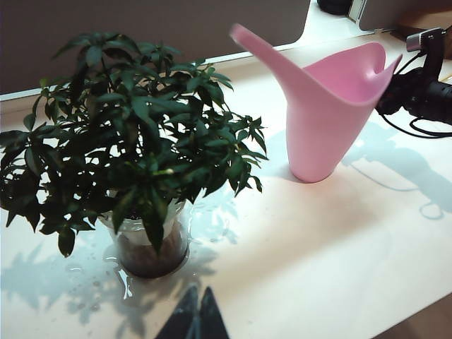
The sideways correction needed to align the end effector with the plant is 0.05 m to the left.
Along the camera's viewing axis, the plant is 0.22 m out.
